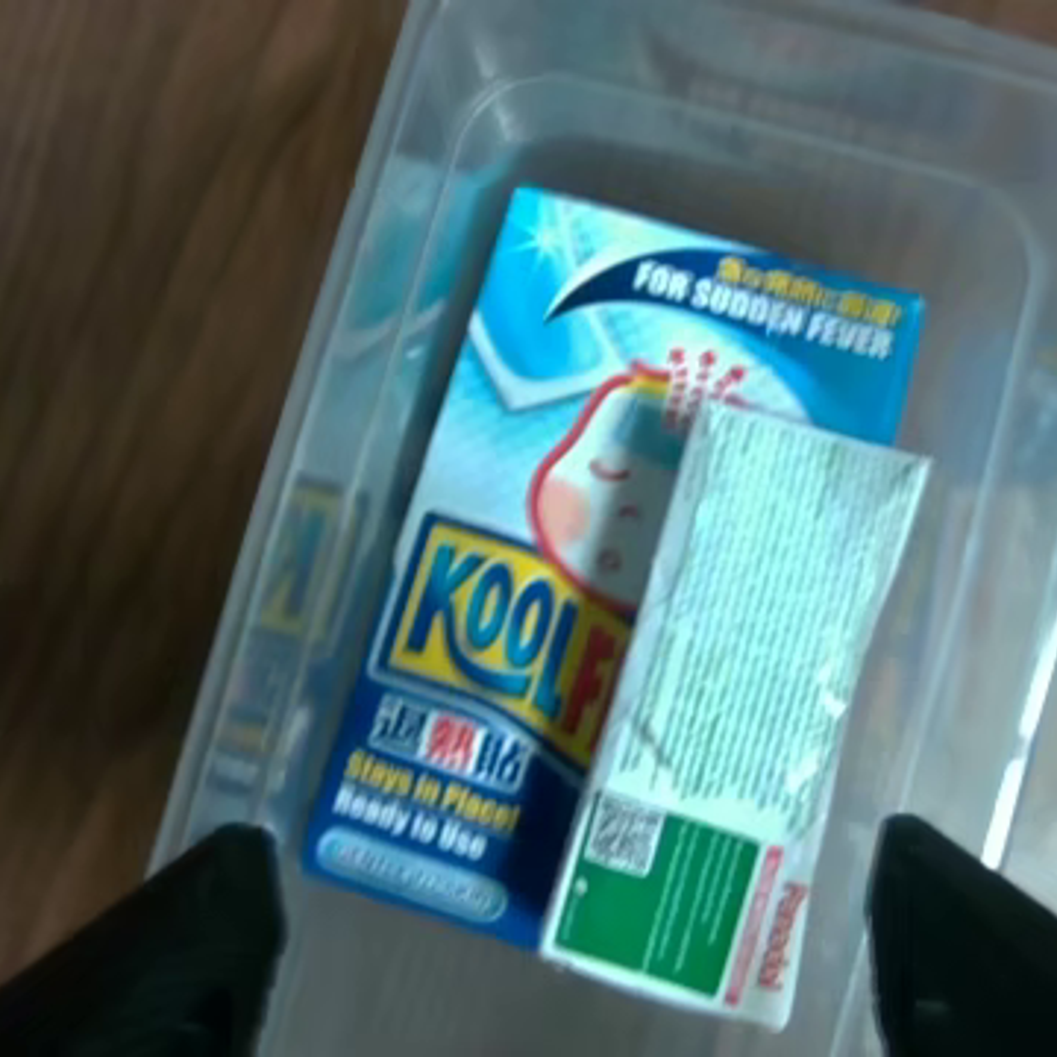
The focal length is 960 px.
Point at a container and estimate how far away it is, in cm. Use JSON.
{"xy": [879, 142], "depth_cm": 26.0}
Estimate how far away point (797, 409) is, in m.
0.226
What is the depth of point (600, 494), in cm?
22.6
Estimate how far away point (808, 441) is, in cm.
20.3
